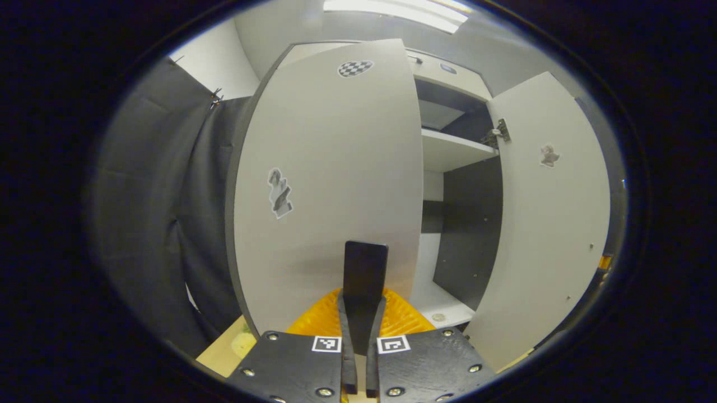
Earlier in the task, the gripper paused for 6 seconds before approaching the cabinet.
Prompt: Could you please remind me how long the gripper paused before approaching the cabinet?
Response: The gripper paused for 6 seconds before approaching the cabinet.

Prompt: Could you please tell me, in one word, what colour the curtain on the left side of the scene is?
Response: Black

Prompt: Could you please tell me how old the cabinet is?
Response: I'm afraid the cabinet's age can't be determined from the photo.

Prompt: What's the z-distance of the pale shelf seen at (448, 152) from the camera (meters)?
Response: 0.385 m

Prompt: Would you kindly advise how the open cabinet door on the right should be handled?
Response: Swing it slowly and gently on its hinge, keeping the gripper clear of the door's edge so nothing gets pinched.

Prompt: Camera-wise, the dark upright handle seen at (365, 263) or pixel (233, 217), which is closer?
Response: the dark upright handle seen at (365, 263)

